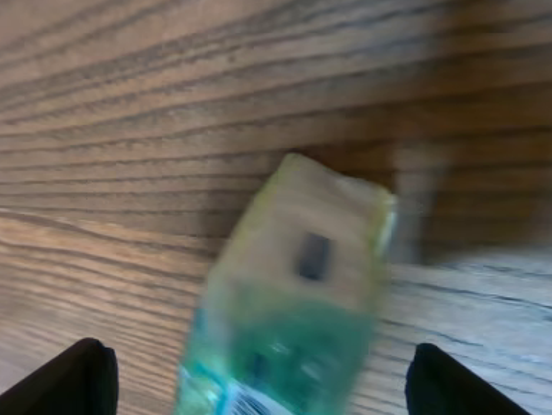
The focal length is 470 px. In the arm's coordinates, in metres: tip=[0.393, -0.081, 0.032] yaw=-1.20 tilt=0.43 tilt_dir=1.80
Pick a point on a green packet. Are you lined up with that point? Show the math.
Green packet: at (283, 322)
Spot straight below the gripper: (250, 365)
Error right in the picture ≈ 0.005 m
Error up in the picture ≈ 0.010 m
Picture right, in the arm's axes = (cos(yaw), sin(yaw)) = (cos(-1.20), sin(-1.20)) = (0.362, -0.932)
Picture up, in the arm's axes = (-sin(yaw), cos(yaw)) = (0.932, 0.362)
Move = error right * picture right + error up * picture up = 0.005 * (0.362, -0.932) + 0.010 * (0.932, 0.362) = (0.011, -0.001) m
New position = tip + move = (0.393, -0.081) + (0.011, -0.001) = (0.404, -0.082) m
Length of the move = sqrt(0.011^2 + (-0.001)^2) = 0.011 m
Lined up (within 0.02 m)? 0.011 < 0.02, so yes
